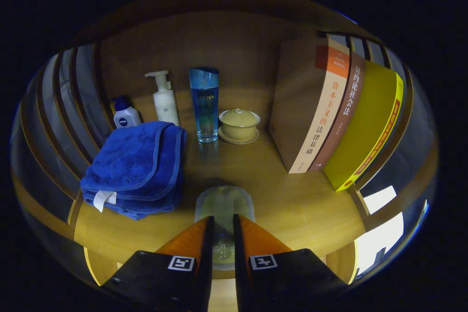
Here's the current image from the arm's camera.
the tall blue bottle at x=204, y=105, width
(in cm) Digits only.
4.8
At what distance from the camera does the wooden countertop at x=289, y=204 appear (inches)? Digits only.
8.1
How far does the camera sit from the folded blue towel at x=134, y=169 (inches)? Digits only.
7.0
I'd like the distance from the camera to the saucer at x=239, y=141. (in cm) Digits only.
30.6
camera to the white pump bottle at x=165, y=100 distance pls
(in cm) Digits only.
26.0
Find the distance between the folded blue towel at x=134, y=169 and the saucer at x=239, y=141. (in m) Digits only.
0.211
